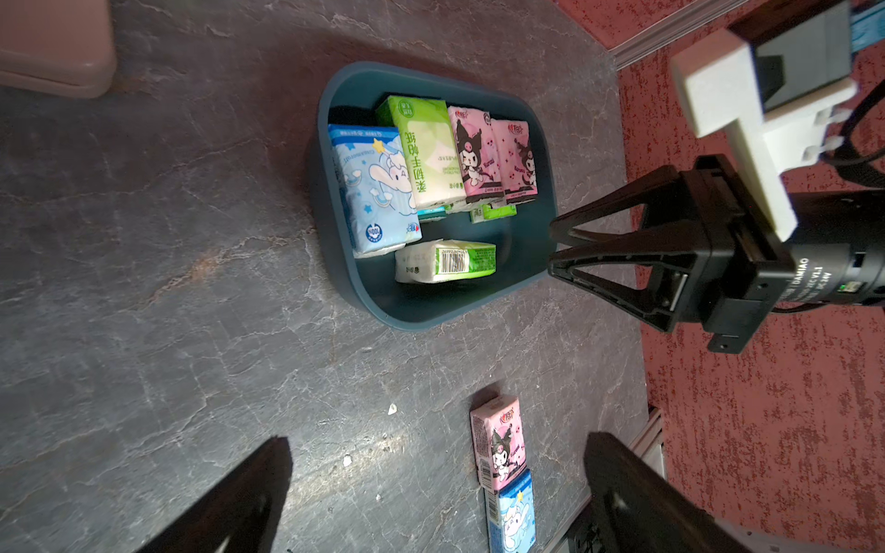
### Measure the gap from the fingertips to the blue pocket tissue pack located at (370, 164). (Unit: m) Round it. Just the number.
0.16

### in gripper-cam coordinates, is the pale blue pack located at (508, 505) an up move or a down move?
down

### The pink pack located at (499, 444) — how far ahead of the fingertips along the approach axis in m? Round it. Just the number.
0.14

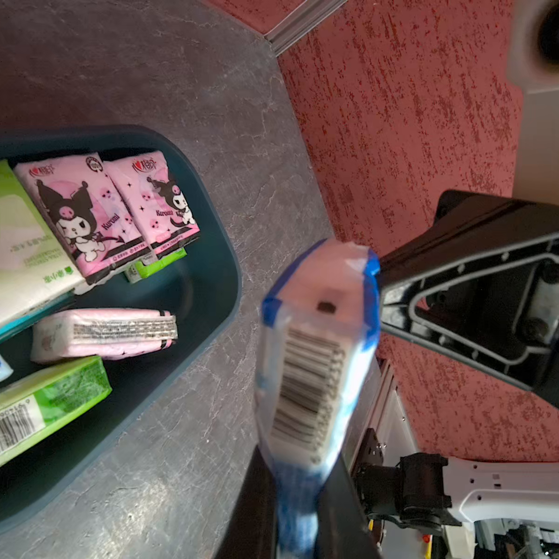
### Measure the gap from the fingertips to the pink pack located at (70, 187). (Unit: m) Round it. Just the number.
0.20

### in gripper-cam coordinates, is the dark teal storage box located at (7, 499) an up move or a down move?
down

